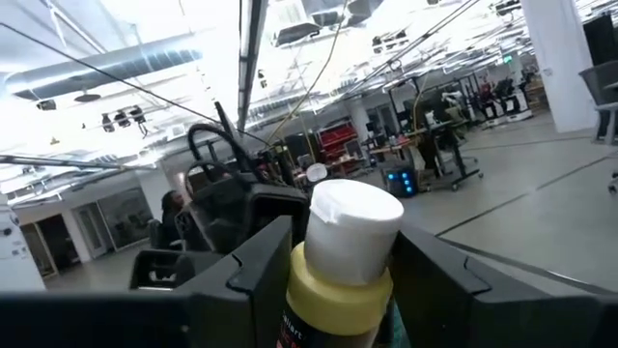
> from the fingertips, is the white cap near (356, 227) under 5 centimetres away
yes
